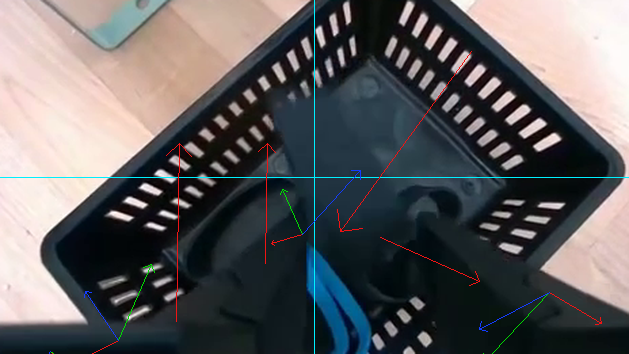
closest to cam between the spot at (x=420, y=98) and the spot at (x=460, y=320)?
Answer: spot at (x=460, y=320)
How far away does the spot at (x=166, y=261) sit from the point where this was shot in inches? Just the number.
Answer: 7.4
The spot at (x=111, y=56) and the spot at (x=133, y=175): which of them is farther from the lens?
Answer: spot at (x=111, y=56)
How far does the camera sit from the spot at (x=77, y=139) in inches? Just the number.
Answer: 8.1
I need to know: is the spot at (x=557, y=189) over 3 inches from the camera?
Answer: Yep.
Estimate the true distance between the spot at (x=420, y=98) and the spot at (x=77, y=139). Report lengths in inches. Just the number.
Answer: 6.2
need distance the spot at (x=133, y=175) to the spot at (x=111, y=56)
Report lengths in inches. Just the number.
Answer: 3.7
